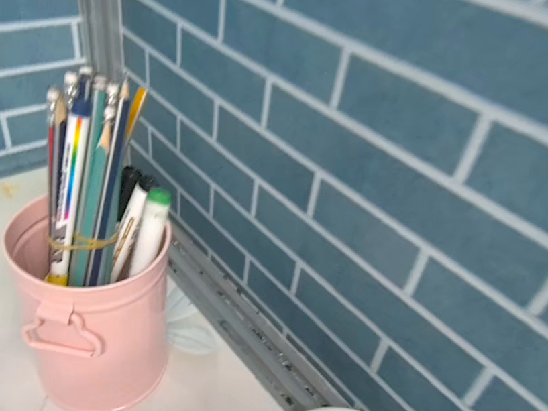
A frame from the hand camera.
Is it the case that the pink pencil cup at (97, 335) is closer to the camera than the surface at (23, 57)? Yes
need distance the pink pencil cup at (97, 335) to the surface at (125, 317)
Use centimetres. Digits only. 1.8
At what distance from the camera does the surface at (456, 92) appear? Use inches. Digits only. 9.5
